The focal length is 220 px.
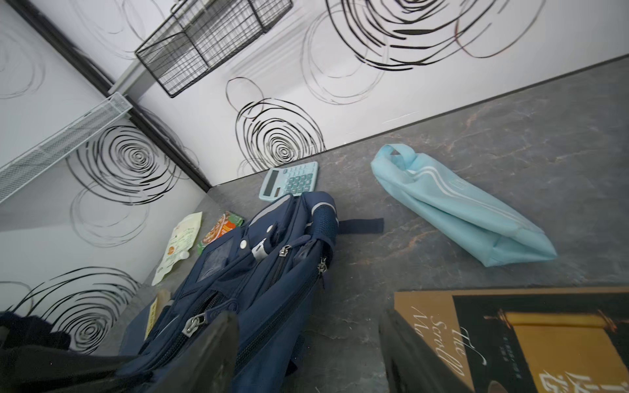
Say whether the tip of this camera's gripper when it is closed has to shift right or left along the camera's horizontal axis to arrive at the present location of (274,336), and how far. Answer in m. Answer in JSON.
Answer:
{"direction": "left", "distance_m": 0.029}

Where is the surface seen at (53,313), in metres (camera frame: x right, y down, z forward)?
(-0.657, 0.287, 0.564)

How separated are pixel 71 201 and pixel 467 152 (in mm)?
984

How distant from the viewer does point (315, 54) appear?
1.679 ft

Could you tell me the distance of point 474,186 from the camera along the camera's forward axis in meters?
0.30

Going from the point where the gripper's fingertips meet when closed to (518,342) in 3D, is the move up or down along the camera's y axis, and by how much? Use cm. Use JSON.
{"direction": "down", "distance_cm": 7.5}

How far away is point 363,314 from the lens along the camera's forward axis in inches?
11.65

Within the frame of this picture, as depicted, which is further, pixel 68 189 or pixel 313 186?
pixel 68 189

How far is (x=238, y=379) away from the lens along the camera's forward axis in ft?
0.56

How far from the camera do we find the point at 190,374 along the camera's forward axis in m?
0.06

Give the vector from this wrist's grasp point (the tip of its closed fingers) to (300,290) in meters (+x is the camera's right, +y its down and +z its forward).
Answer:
(-0.006, 0.041, 0.132)

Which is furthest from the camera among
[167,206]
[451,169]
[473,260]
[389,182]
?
[167,206]

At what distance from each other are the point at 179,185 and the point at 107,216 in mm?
246

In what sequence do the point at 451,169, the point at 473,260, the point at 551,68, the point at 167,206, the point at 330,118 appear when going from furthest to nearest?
the point at 167,206
the point at 330,118
the point at 551,68
the point at 451,169
the point at 473,260

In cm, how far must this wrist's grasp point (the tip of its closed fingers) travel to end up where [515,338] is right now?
23.3

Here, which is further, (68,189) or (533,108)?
(68,189)

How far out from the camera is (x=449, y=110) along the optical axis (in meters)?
0.50

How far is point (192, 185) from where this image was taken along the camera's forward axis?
0.93 m

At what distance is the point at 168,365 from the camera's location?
170 millimetres

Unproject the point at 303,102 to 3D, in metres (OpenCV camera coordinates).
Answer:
(-0.012, -0.238, 0.604)

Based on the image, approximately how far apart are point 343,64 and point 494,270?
18.33 inches

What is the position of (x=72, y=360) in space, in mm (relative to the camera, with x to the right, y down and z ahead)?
(-168, 111, 156)

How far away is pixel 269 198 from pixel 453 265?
40.7cm

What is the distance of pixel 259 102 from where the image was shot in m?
0.64

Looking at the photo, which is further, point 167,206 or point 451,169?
point 167,206

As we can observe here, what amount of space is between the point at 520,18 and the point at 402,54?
185 millimetres

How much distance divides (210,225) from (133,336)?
30.3 cm
